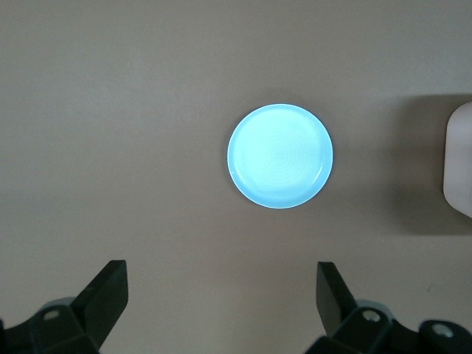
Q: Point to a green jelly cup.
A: I can't tell, because I don't see any green jelly cup.
